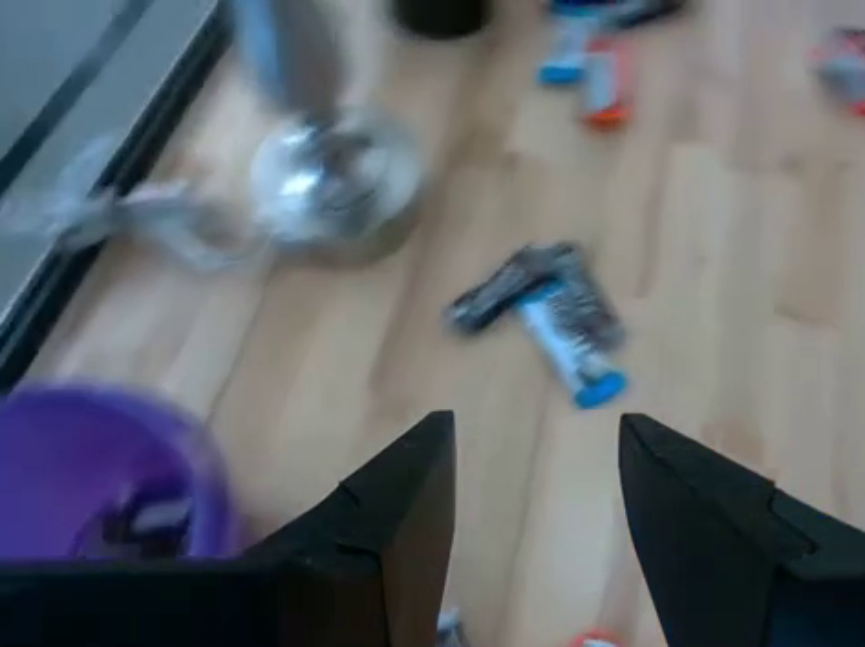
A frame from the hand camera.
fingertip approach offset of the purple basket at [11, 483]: 16.0 centimetres
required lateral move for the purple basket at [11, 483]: left
